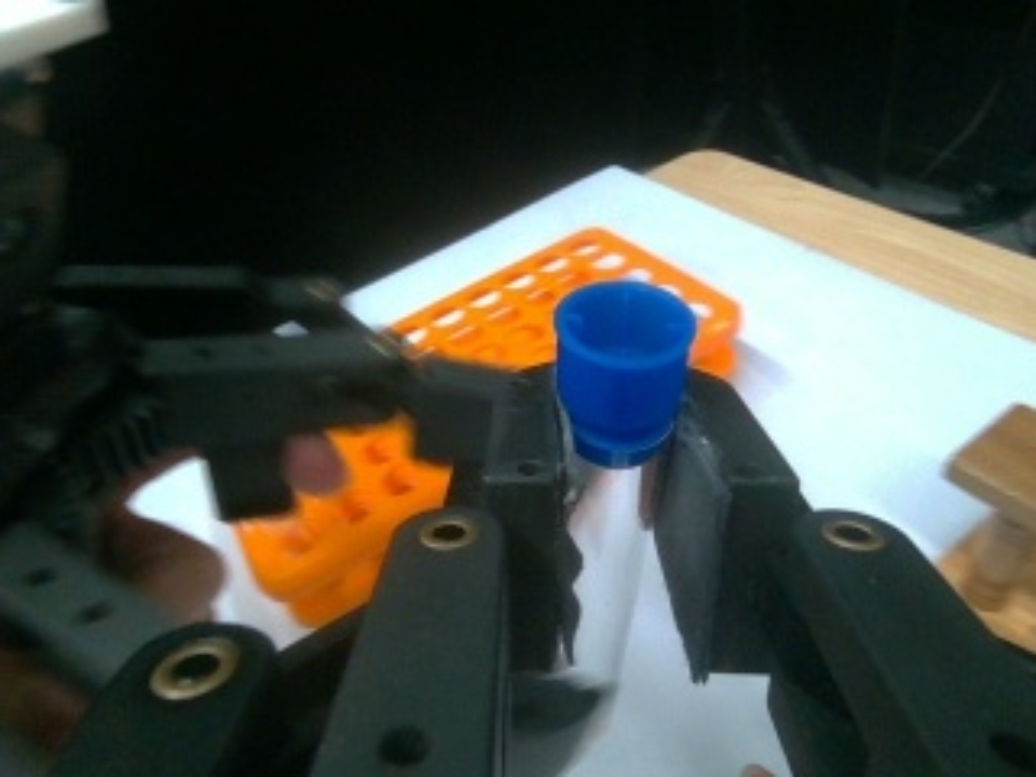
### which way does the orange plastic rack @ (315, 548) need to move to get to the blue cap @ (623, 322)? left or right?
right

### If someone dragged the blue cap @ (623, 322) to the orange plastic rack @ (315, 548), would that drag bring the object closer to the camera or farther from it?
farther

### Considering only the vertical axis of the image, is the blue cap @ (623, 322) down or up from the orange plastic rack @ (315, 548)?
up

